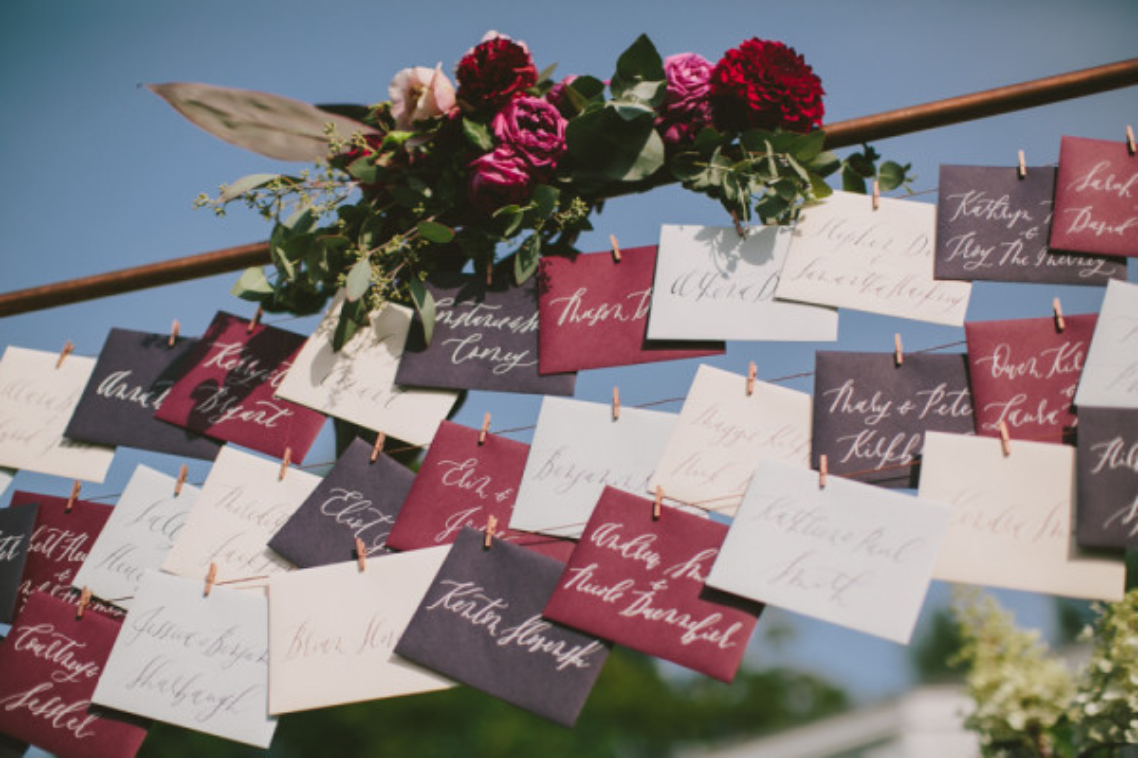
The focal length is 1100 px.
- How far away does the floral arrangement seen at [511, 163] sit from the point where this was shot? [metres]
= 0.791
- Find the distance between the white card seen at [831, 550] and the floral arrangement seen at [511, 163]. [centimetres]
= 35.2
